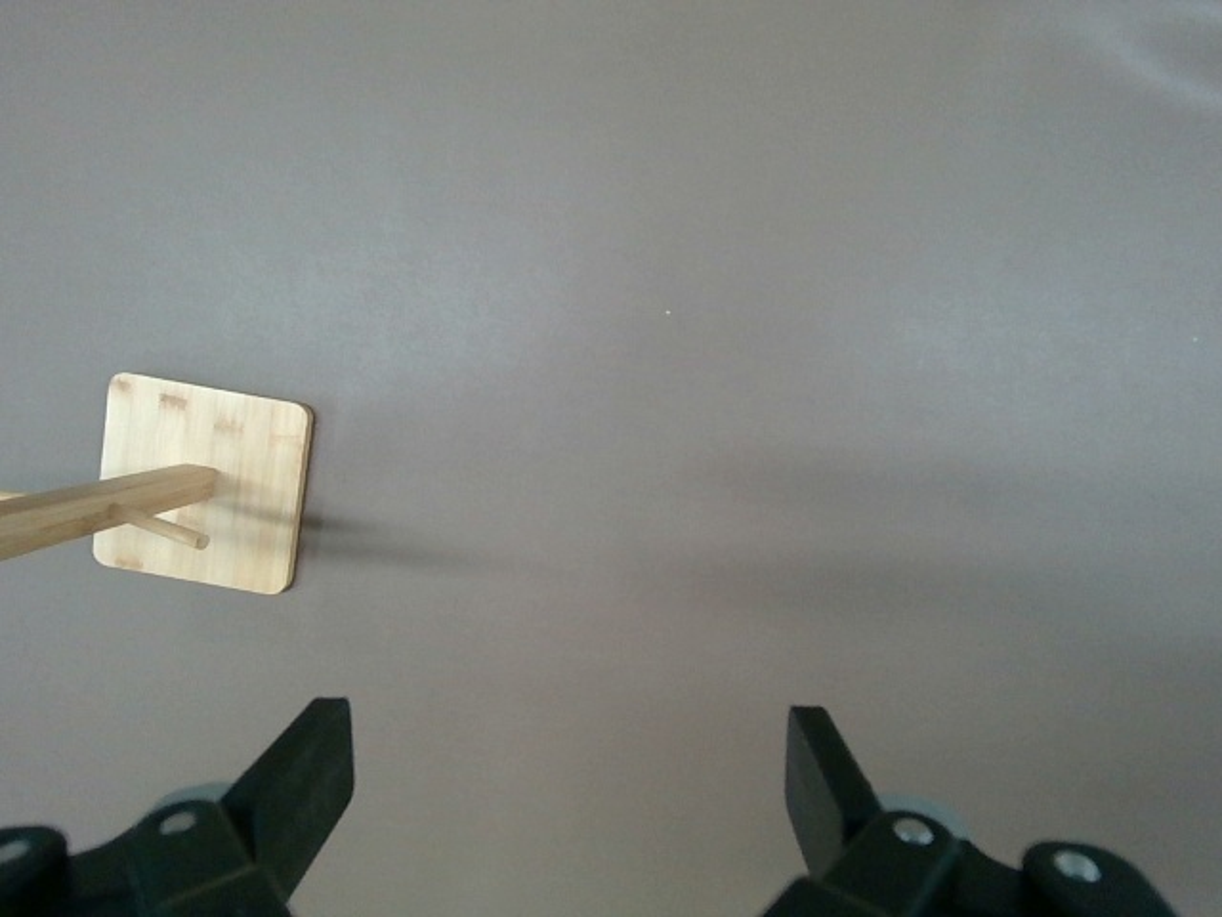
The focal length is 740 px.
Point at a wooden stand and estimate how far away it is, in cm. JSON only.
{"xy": [214, 459], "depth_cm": 59.7}
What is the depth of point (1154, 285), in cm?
59.9
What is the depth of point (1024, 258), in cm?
59.5
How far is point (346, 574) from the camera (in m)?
0.619
